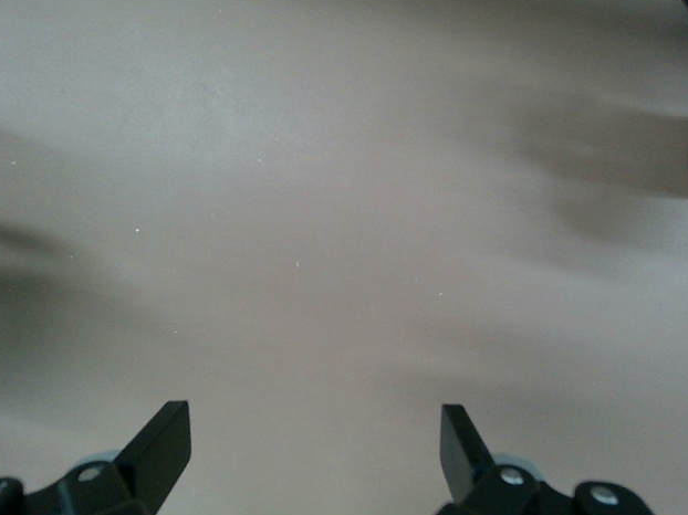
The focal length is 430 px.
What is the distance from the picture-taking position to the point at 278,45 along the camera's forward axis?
0.54m

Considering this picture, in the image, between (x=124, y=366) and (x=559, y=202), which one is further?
(x=124, y=366)

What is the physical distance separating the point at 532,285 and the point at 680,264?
0.615 ft

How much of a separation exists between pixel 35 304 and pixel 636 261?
31.99 inches

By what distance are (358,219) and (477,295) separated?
0.18m

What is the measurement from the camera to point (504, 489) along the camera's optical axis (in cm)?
9.9

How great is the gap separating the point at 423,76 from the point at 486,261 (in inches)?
9.70

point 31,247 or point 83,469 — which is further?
point 31,247

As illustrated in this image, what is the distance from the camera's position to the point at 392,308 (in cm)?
56.8

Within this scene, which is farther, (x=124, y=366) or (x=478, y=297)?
(x=124, y=366)

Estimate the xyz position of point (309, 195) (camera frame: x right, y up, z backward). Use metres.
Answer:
(-0.045, 0.081, -0.557)

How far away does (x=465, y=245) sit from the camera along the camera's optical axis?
55.2 cm

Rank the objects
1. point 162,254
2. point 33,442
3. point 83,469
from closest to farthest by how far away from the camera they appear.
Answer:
point 83,469 → point 162,254 → point 33,442

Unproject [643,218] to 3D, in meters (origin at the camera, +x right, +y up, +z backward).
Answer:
(0.378, 0.050, -0.533)

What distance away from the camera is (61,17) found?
21.64 inches

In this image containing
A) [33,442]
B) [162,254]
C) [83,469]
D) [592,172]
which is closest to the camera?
[83,469]

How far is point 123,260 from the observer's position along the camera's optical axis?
0.58 m

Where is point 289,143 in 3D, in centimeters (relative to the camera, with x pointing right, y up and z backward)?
(-7.0, 14.7, -55.0)

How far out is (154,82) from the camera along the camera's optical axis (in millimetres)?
552

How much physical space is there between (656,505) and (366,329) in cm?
46.7

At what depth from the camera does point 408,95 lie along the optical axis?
533 mm

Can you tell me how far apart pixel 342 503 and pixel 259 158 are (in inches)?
19.52

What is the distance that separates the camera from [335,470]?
0.60m
